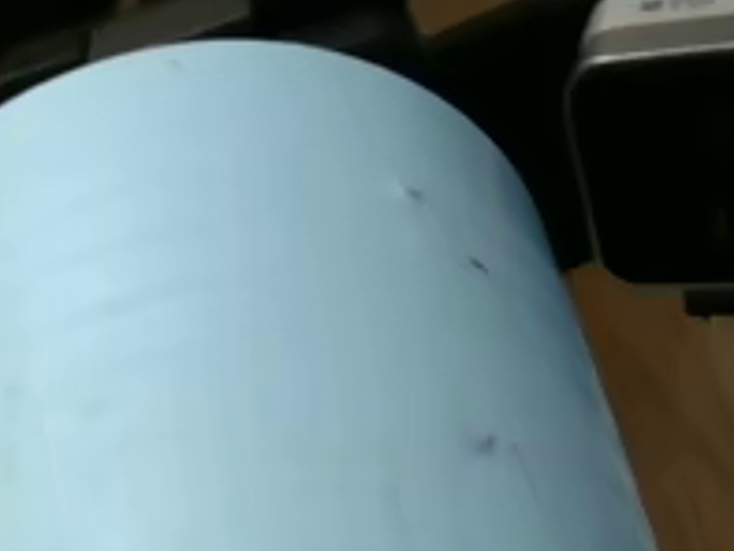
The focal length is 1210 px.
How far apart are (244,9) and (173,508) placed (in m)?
0.11

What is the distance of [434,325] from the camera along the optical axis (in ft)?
0.33

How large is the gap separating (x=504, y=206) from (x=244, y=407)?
4.1 cm

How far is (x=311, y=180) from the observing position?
105 millimetres

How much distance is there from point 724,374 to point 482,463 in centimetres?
80.2

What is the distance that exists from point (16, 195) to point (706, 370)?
0.80 m

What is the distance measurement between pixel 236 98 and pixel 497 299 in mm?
30

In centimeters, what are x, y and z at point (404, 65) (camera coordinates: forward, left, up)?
(18.2, -0.5, 3.1)

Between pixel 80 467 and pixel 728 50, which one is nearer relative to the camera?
pixel 80 467

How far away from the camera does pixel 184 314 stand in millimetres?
94

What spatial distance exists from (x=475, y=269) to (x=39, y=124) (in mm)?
43

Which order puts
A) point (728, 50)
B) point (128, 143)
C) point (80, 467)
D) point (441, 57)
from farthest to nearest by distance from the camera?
1. point (441, 57)
2. point (728, 50)
3. point (128, 143)
4. point (80, 467)

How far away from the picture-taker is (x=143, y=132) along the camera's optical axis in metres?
0.11

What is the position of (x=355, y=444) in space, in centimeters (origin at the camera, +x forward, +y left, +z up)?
(8.8, 0.1, -1.2)

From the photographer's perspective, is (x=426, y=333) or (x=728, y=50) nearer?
(x=426, y=333)

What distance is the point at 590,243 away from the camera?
0.633 ft

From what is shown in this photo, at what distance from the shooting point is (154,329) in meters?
0.09

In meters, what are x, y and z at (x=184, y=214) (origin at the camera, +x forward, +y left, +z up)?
(0.101, 0.015, 0.005)

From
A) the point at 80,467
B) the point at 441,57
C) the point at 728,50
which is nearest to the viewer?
the point at 80,467

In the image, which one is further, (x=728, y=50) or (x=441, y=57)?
(x=441, y=57)

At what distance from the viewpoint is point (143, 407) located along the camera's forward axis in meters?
0.09

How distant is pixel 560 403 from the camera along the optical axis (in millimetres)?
102

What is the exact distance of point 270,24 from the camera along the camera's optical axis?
0.17m
